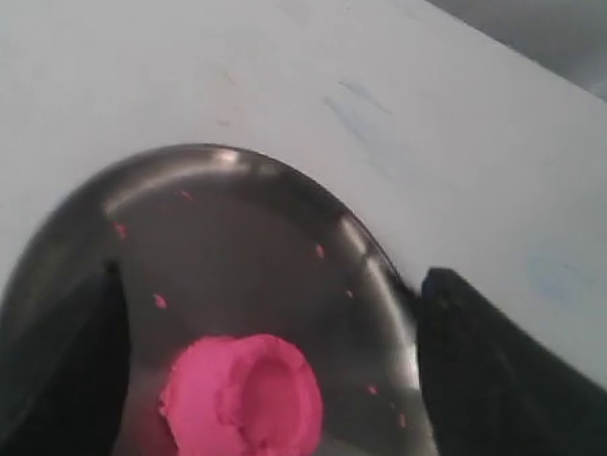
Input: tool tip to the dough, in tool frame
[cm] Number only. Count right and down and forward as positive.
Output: [-1.2, 14.6, 13.7]
